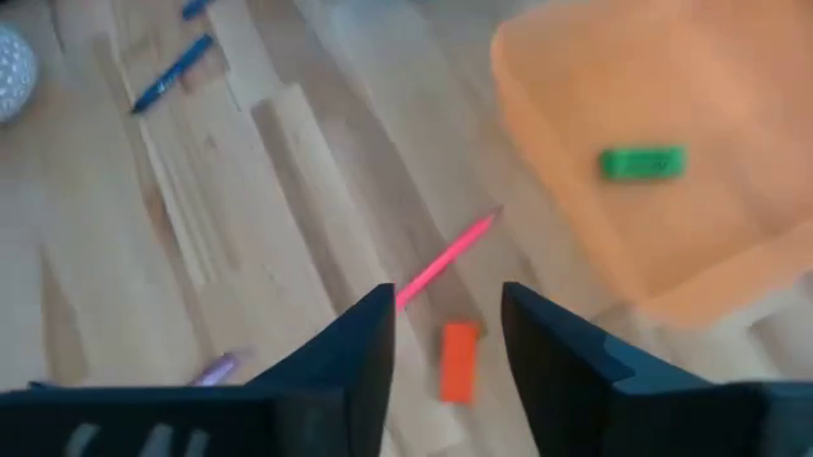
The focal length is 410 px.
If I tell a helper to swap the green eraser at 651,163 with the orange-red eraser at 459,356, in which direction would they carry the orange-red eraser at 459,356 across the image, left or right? right
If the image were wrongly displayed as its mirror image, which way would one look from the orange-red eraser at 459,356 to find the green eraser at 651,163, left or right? left
